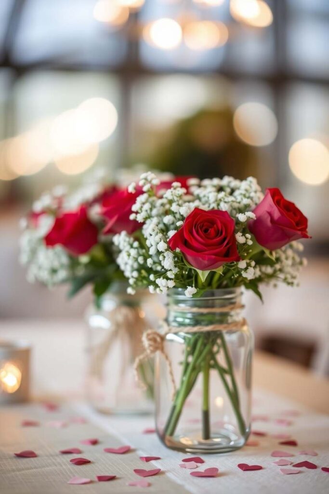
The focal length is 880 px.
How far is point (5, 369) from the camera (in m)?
1.037
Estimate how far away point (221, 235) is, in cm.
79.5
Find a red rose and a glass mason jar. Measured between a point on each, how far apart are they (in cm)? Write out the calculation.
Red rose: at (206, 239), depth: about 78.8 cm
Glass mason jar: at (205, 374), depth: about 86.6 cm
Gap across the image: about 13.2 cm
Depth gap = 86.6 - 78.8 = 7.8 cm
Total distance = sqrt(gap across the image^2 + depth gap^2) = sqrt(13.2^2 + 7.8^2) = 15.3 cm
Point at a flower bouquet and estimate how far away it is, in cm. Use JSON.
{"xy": [206, 295], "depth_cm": 85.5}
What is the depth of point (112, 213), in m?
0.886
